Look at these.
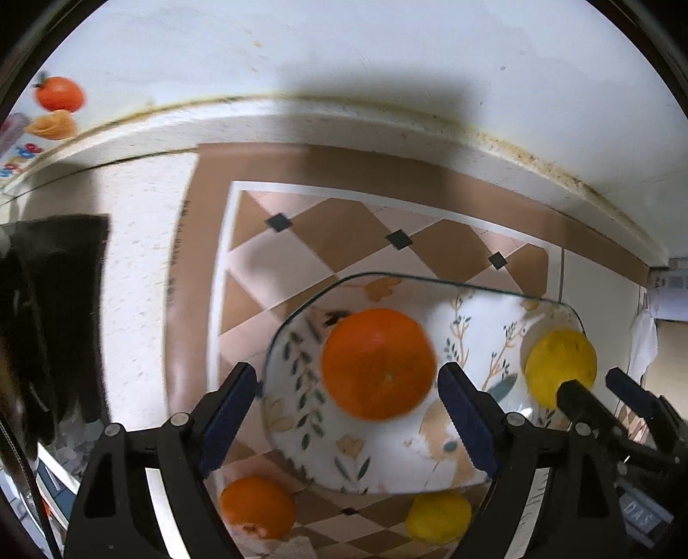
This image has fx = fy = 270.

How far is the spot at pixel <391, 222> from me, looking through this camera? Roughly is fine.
Approx. 18 centimetres.
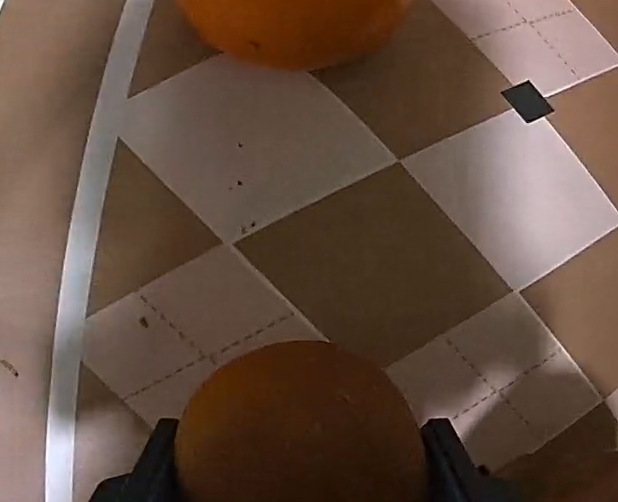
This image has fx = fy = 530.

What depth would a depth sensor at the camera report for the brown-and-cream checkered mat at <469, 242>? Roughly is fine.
Approx. 14 centimetres.
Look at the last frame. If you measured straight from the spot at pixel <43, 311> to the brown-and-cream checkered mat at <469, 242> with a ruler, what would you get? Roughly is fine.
Approx. 12 centimetres.
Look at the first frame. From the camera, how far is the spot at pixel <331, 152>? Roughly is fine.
Approx. 17 centimetres.
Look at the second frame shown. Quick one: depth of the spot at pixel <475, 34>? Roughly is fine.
Approx. 15 centimetres.
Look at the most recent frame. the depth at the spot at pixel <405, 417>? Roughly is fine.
Approx. 10 centimetres.
